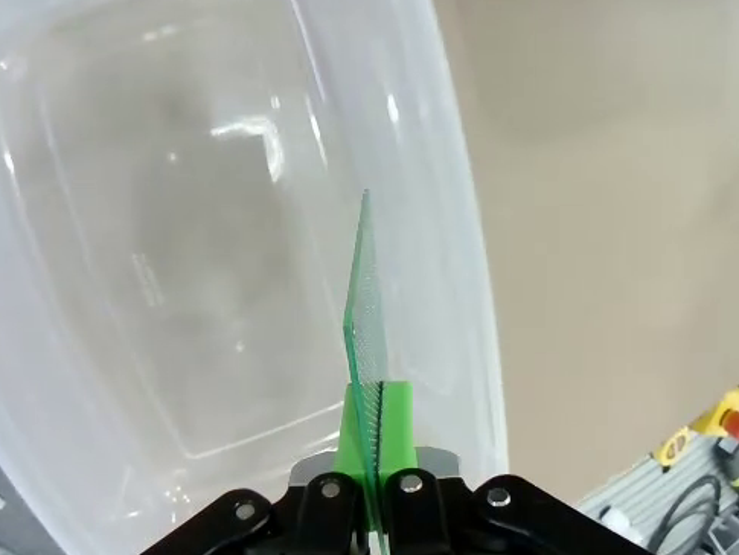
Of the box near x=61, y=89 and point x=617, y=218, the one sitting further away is point x=617, y=218.
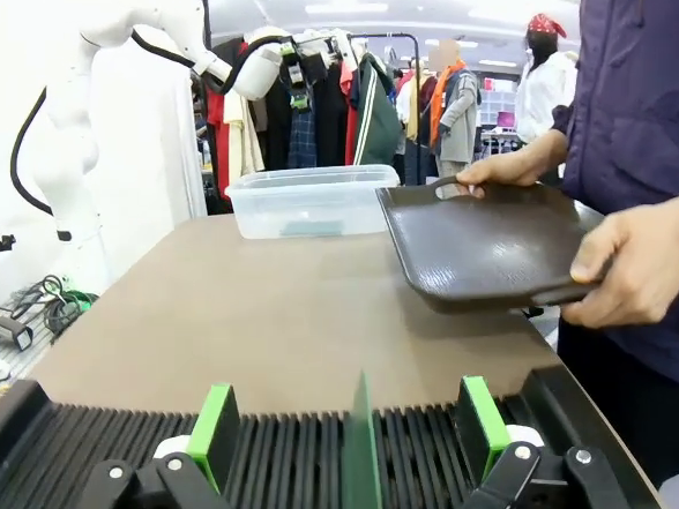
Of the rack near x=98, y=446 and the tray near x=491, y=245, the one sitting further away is the tray.
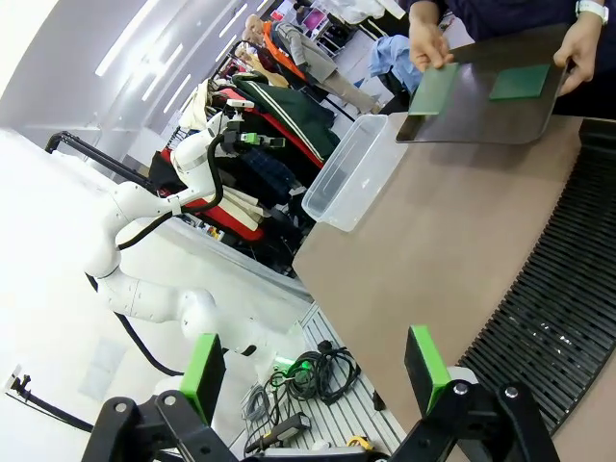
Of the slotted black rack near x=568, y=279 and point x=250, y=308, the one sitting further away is point x=250, y=308.
